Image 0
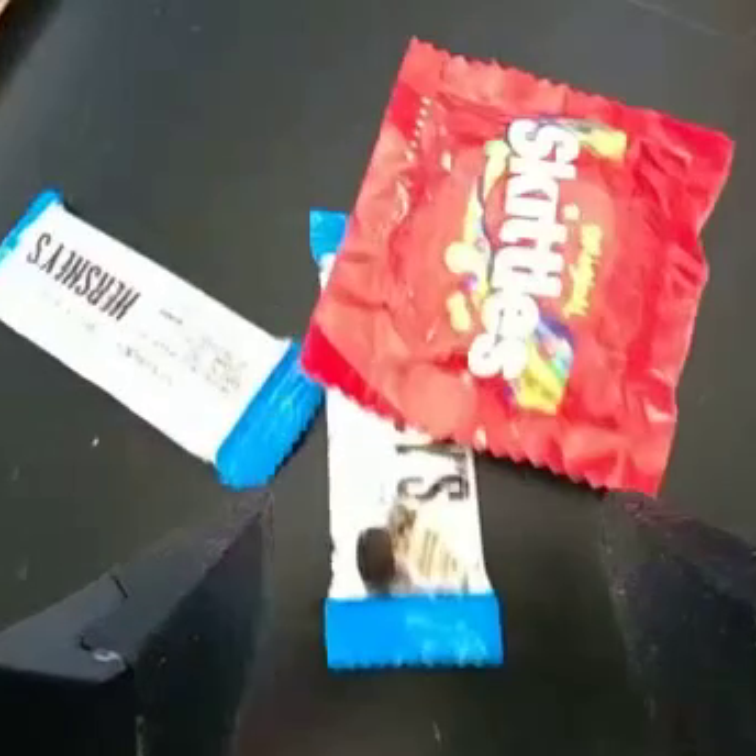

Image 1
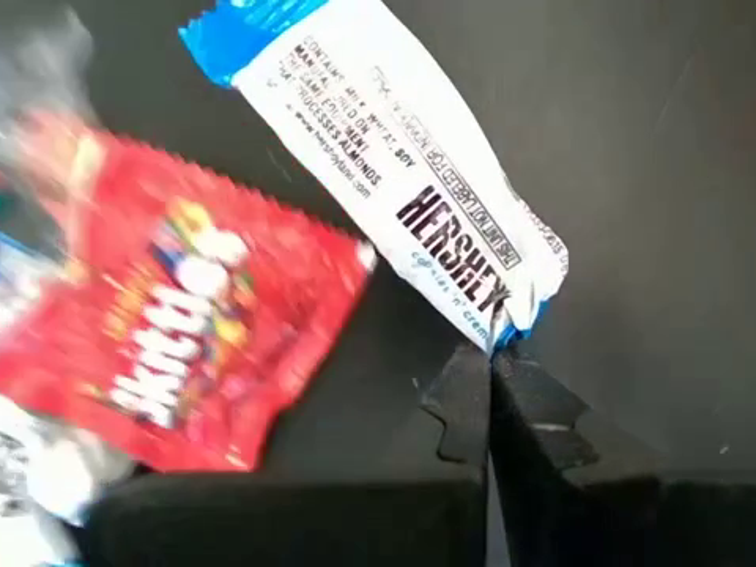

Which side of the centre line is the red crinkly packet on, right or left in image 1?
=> Left.
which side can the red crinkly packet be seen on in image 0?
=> Right.
